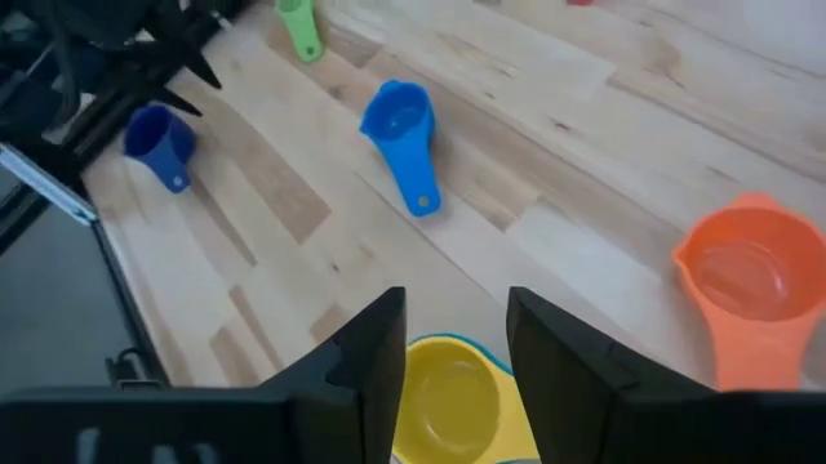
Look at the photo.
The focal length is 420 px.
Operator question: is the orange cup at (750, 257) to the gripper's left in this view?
no
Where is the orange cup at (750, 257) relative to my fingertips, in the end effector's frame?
0.199 meters to the right, 0.050 meters down, 0.145 meters forward
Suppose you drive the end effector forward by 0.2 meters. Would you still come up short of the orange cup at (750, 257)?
no
